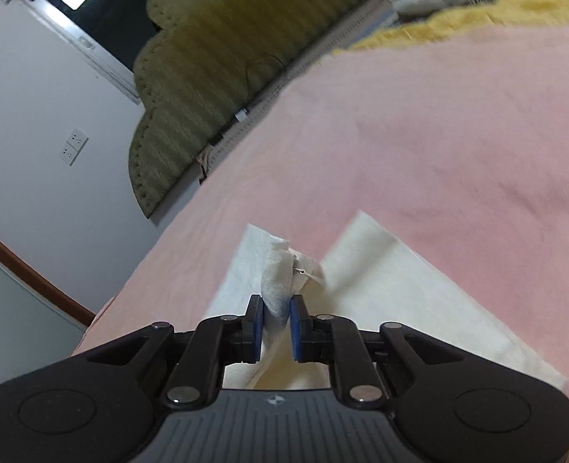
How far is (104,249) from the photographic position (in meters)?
1.516

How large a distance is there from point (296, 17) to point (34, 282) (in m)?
2.077

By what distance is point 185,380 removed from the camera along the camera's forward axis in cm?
6.1

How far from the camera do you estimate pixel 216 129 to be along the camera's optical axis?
1.388 meters

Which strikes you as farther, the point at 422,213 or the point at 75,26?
the point at 75,26

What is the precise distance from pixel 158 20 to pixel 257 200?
4.233 feet

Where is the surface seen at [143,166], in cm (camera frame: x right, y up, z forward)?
(-67.1, 31.1, 136.4)

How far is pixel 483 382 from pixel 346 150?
0.331m

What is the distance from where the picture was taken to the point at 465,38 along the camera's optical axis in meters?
0.321

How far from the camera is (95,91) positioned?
1223 mm

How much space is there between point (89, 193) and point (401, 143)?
5.174 ft

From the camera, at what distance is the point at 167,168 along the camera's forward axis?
1.393 metres

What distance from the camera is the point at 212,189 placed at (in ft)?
2.229

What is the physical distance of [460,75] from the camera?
279 millimetres

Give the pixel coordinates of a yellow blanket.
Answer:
[466,27]

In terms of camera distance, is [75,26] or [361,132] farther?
[75,26]

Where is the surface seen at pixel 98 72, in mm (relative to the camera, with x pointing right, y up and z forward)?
(-909, 789, 1198)

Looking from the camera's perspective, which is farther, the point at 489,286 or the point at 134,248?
the point at 134,248
